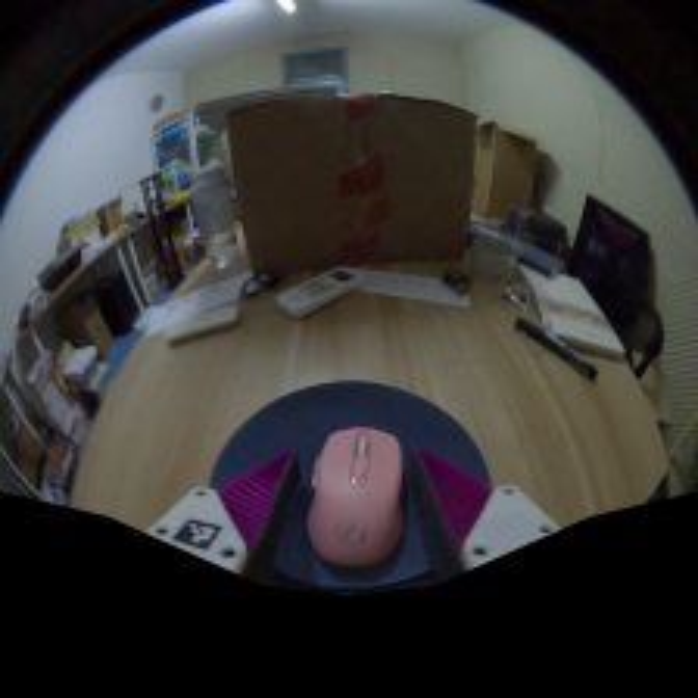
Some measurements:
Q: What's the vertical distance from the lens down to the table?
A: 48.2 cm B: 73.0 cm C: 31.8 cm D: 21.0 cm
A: D
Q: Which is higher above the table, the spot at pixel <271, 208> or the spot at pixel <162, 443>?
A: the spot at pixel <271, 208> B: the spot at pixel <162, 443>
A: A
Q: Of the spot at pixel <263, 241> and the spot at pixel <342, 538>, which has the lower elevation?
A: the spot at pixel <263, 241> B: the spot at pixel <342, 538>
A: B
